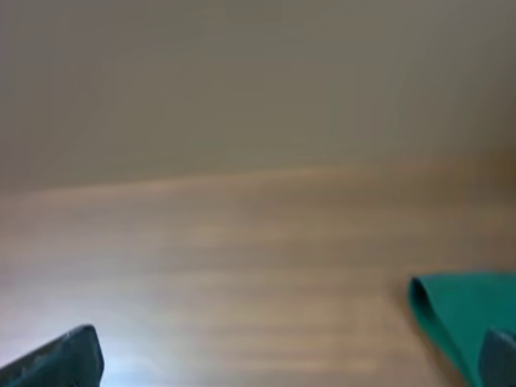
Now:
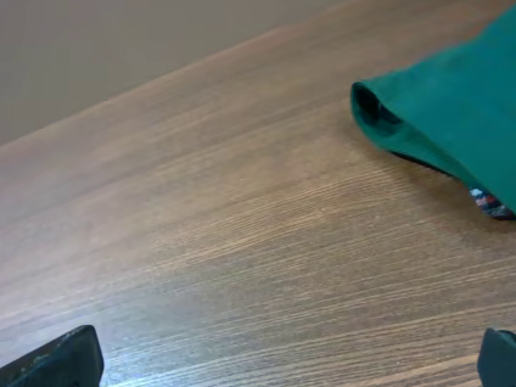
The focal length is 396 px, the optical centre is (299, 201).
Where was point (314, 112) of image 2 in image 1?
[375, 268]
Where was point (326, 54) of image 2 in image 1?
[391, 211]
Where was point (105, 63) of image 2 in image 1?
[213, 153]
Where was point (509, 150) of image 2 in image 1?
hidden
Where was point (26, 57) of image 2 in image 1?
[155, 135]
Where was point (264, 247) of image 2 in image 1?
[326, 378]
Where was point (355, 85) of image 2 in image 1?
[414, 279]
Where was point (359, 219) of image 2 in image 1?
[396, 380]
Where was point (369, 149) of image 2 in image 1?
[411, 321]
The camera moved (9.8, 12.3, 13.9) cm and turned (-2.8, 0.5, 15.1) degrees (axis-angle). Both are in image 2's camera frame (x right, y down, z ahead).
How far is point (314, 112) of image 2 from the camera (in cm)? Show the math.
Match in image 1: (375, 268)
Lens distortion: small
With the camera's turn undone = (375, 268) rotated by (2.8, -0.5, -15.1) degrees = (383, 227)
Parallax in y = 227 - 112 = 115 px
Pixels from centre = 227 - 201 = 26 px
Depth = (focal length * move down - pixels from centre * move ahead) / parallax = (396 * 12.3 - 26 * 13.9) / 115 = (4870.8 - 361.4) / 115 = 4509.4 / 115 = 39.2 cm
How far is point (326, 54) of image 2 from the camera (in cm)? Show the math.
Match in image 1: (391, 211)
Lens distortion: small
With the camera's turn undone = (391, 211) rotated by (2.8, -0.5, -15.1) degrees = (384, 168)
Parallax in y = 168 - 54 = 114 px
Pixels from centre = 168 - 201 = -33 px
Depth = (focal length * move down - pixels from centre * move ahead) / parallax = (396 * 12.3 - (-33) * 13.9) / 114 = (4870.8 - (-458.7)) / 114 = 5329.5 / 114 = 46.8 cm
